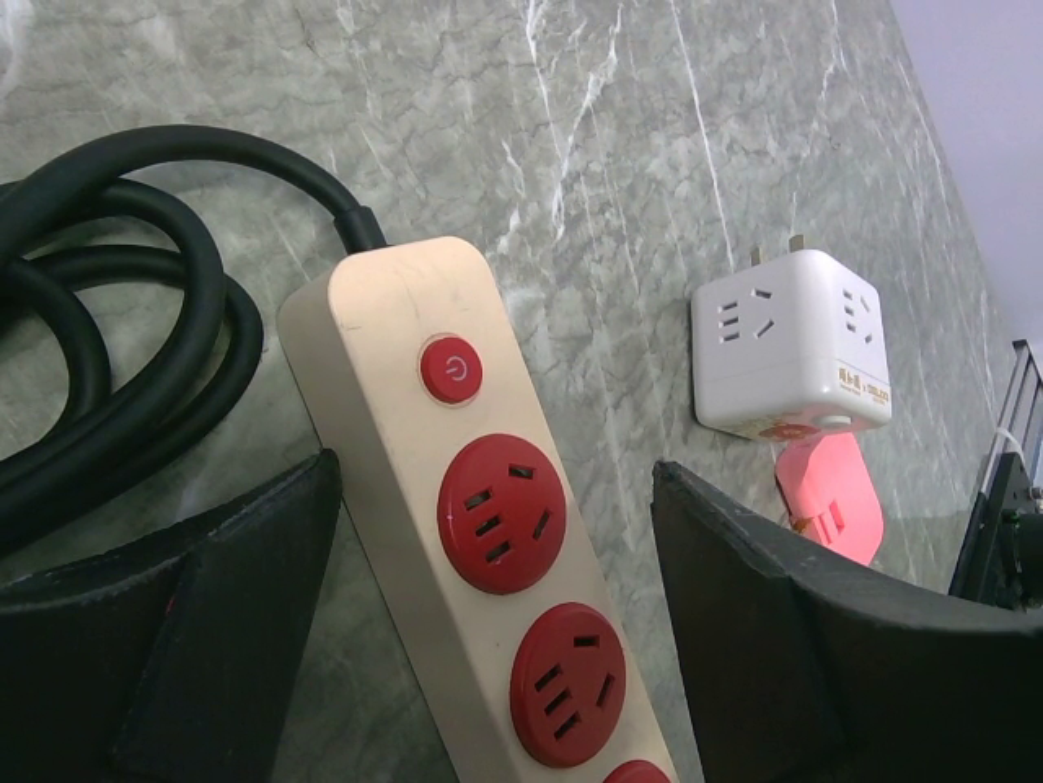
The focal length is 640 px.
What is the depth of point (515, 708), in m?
0.140
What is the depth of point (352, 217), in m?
0.159
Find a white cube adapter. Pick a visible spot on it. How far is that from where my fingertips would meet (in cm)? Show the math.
Where the fingertips would meet: pixel (493, 471), depth: about 14.9 cm
White cube adapter: pixel (787, 330), depth: about 22.3 cm
Forward = object depth - fingertip depth = 22.3 - 14.9 = 7.4 cm
Right of the fingertips: about 10.0 cm
Down from the fingertips: about -4.1 cm
Distance = sqrt(forward^2 + right^2 + down^2) = sqrt(7.4^2 + 10.0^2 + (-4.1)^2) = 13.1 cm
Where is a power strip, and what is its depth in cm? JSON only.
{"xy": [400, 343], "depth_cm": 13.6}
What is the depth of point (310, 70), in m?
0.171
